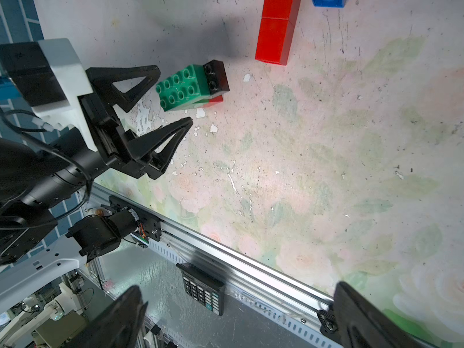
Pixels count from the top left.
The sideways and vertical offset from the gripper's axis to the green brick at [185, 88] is 6cm left and 7cm up.
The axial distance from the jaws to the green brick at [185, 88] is 18cm.
